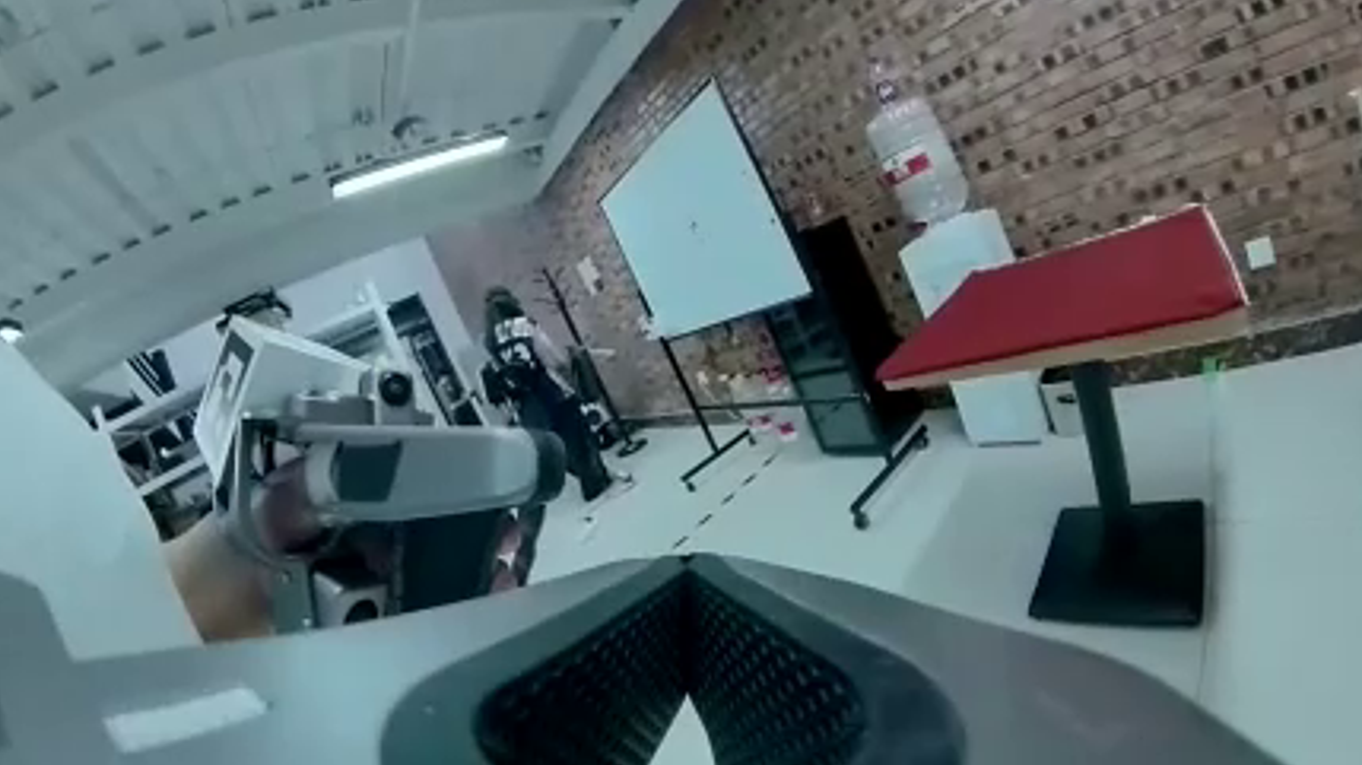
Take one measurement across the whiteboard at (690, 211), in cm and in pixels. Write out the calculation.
True size: about 86.5 cm
Opposite edges: (658, 137), (736, 314)
Apparent size = sqrt((736 - 658)^2 + (314 - 137)^2) = 193 px
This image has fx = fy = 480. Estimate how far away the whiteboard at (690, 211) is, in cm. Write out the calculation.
Depth = focal length * true size / apparent size = 480 * 86.5 / 193 = 215.1 cm
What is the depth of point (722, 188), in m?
1.881
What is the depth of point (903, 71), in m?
1.711
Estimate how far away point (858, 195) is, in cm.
210.1
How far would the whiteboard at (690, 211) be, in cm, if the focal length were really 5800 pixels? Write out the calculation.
Depth = focal length * true size / apparent size = 5800 * 86.5 / 193 = 2599.5 cm
